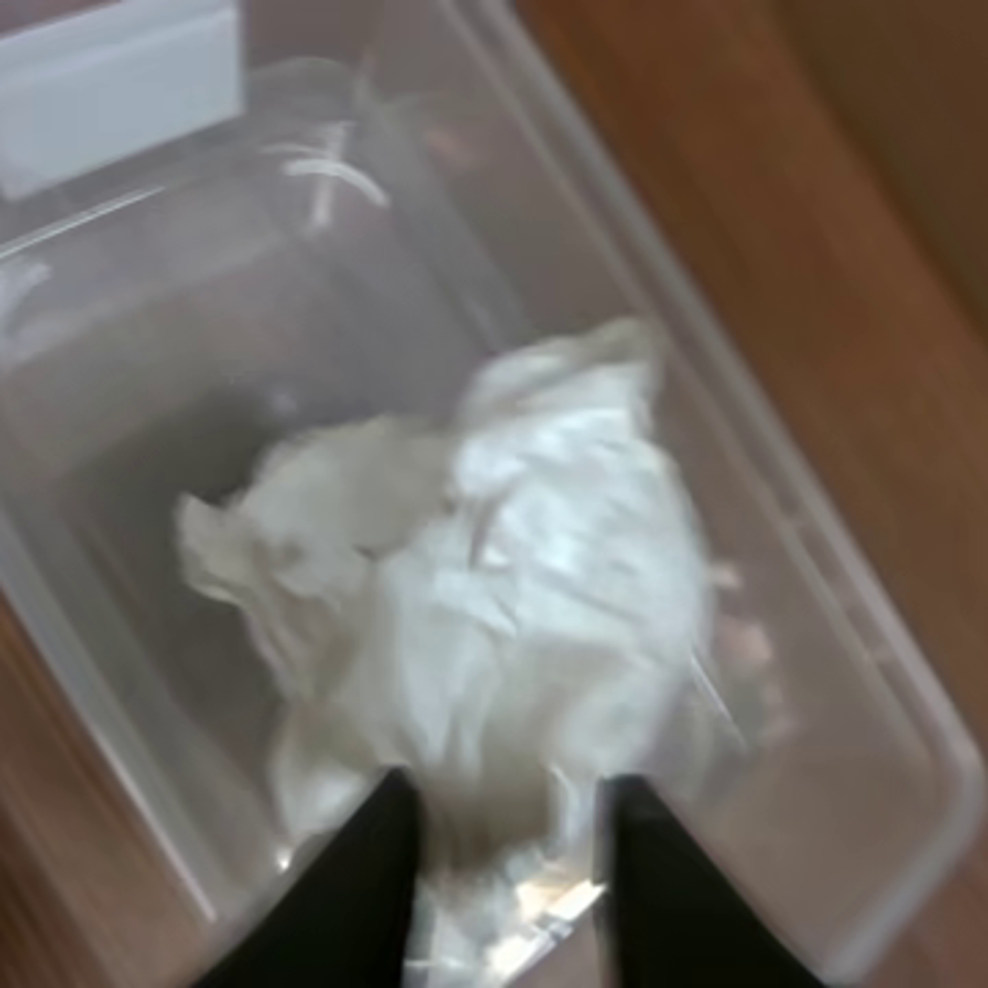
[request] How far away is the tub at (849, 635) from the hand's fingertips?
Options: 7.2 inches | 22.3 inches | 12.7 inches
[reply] 7.2 inches
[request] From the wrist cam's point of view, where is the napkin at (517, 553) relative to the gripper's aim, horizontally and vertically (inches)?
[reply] Right 0.0 inches, up 0.6 inches.
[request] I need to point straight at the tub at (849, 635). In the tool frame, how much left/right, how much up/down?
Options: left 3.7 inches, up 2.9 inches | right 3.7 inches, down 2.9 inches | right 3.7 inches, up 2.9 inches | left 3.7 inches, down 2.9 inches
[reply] right 3.7 inches, down 2.9 inches
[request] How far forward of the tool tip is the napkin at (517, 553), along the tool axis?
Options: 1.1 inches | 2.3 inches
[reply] 1.1 inches
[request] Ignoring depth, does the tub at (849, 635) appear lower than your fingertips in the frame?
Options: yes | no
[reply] no
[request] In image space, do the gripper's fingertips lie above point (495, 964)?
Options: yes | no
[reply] yes
